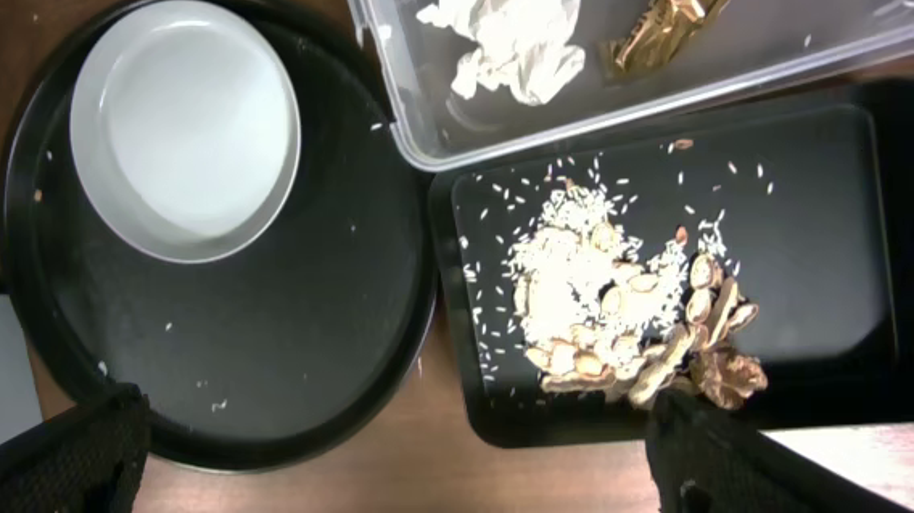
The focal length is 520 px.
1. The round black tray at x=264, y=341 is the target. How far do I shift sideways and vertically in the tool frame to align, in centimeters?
Left 10.2 centimeters / down 18.1 centimeters
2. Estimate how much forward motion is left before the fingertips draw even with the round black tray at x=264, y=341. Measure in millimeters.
257 millimeters
